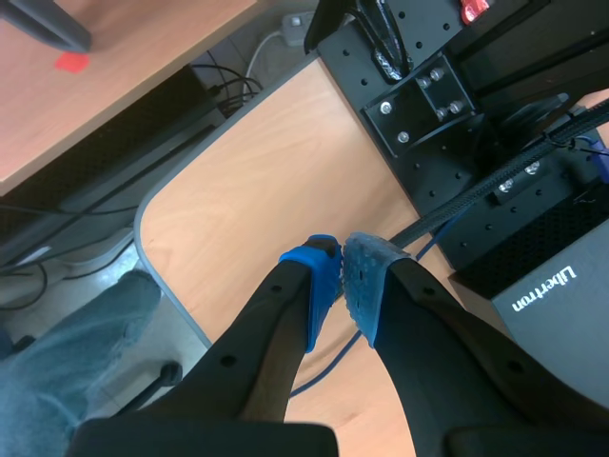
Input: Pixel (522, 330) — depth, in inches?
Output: Roughly 12.0 in from the viewpoint.
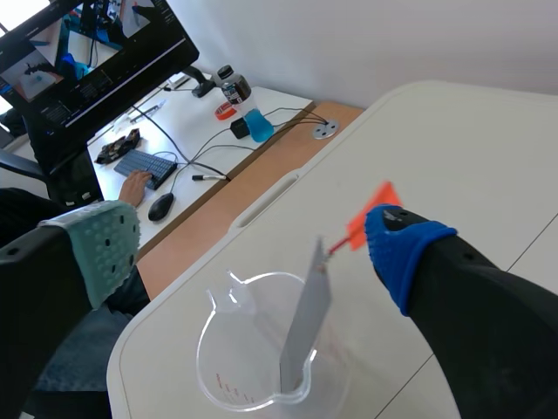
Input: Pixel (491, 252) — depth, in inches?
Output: Roughly 11.3 in from the viewpoint.
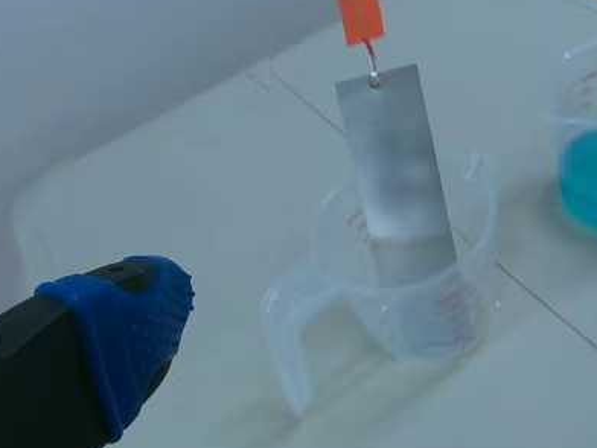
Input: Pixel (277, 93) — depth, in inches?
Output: Roughly 23.6 in from the viewpoint.
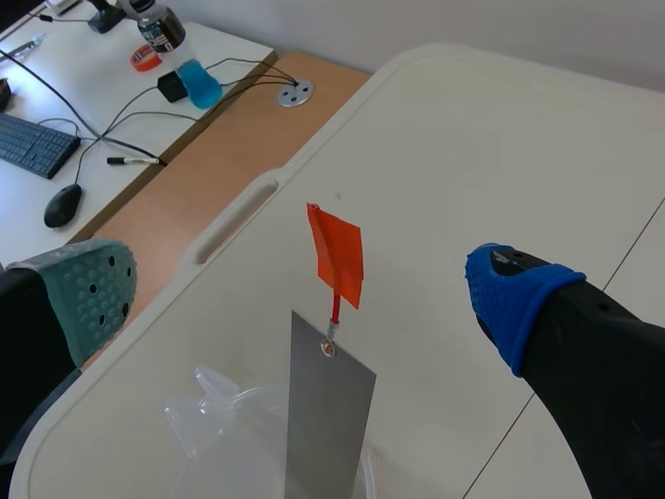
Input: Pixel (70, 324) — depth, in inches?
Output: Roughly 3.4 in from the viewpoint.
